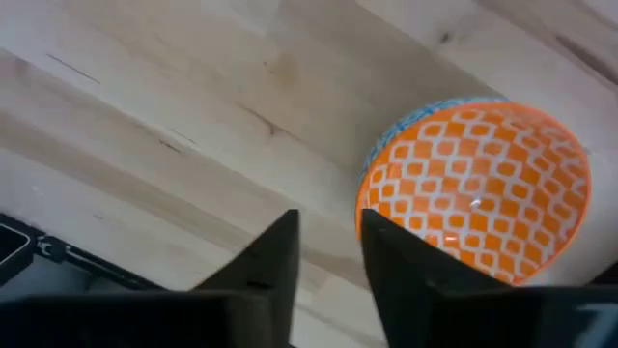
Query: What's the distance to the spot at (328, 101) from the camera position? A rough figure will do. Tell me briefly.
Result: The spot at (328, 101) sits about 210 mm away.
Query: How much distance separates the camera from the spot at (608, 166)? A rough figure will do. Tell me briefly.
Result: The depth is 204 mm.
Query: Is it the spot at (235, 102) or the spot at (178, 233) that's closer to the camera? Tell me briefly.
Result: The spot at (235, 102) is in front.
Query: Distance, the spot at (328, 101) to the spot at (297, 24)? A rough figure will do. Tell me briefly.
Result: Roughly 51 mm in a straight line.
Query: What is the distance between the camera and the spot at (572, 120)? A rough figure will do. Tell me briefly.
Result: The camera is 196 mm from the spot at (572, 120).
